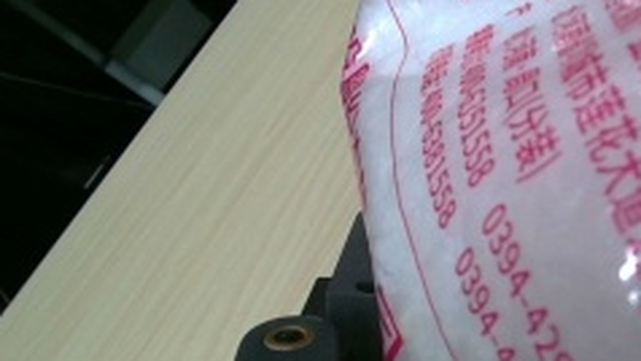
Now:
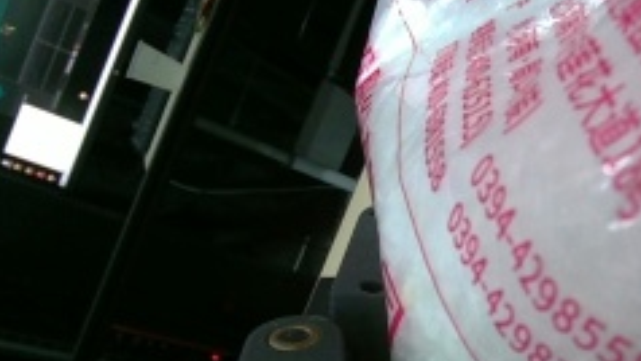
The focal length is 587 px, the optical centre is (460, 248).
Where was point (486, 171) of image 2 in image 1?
moved
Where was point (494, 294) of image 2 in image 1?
moved
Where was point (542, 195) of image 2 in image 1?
moved
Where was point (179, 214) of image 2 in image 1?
out of view
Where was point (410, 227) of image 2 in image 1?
moved
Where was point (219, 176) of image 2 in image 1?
[4, 56]
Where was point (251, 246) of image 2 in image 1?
[32, 150]
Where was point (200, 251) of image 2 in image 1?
out of view
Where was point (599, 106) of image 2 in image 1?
moved
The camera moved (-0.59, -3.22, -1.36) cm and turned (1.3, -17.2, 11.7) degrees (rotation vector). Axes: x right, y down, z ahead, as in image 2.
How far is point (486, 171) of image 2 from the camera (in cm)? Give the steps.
Same point in image 1: it moved, so can't triangulate
Depth: about 6.3 cm
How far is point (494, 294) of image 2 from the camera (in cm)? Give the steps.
Same point in image 1: it moved, so can't triangulate
Depth: about 6.3 cm
